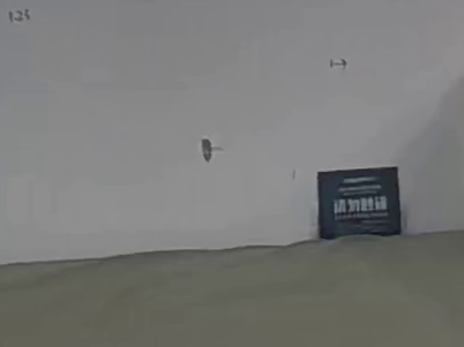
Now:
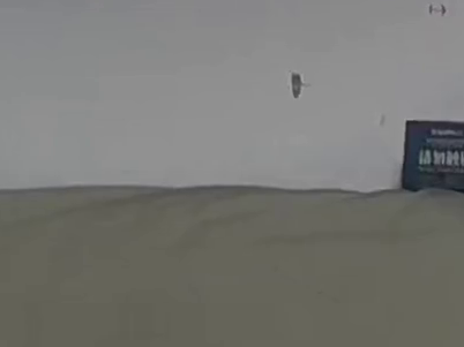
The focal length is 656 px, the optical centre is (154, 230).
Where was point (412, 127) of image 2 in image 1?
[324, 178]
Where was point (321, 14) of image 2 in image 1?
[224, 79]
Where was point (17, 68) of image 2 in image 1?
out of view
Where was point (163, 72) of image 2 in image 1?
[77, 148]
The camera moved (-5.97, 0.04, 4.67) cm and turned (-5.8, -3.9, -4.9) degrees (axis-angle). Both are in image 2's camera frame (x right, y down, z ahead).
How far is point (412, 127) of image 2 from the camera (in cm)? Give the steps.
Same point in image 1: (324, 178)
Lens distortion: too large to triangulate
Estimated depth ≈ 120.8 cm
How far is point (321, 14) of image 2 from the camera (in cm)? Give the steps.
Same point in image 1: (224, 79)
Lens distortion: too large to triangulate
Estimated depth ≈ 114.2 cm
